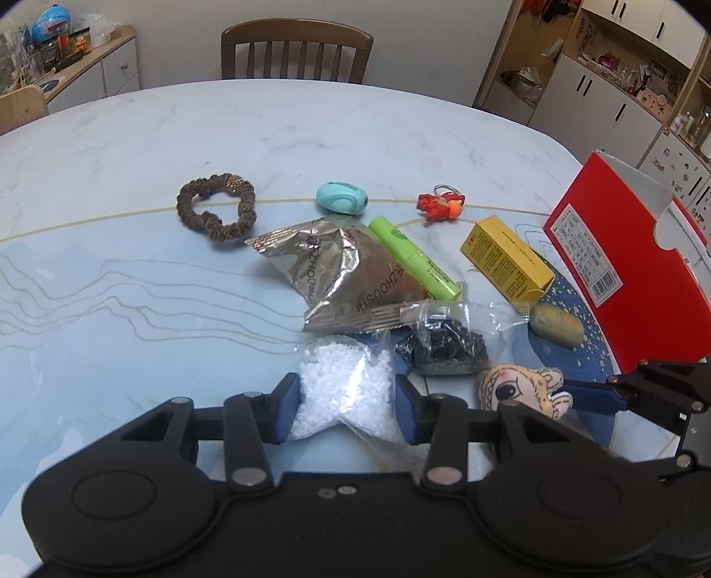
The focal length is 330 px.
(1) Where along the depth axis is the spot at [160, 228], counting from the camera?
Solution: 214 mm.
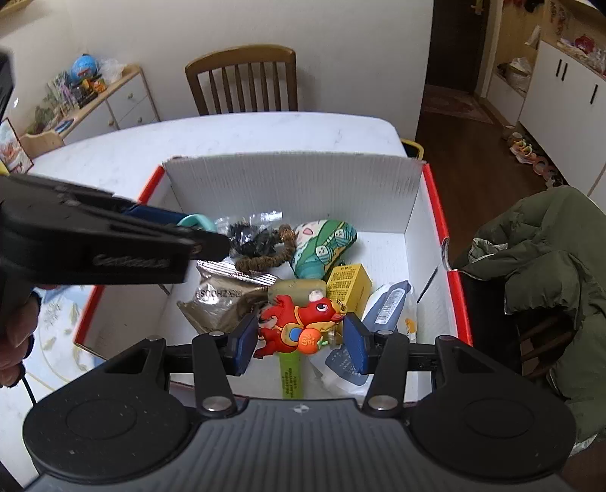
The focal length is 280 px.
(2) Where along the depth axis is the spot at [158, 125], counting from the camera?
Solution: 568 mm.
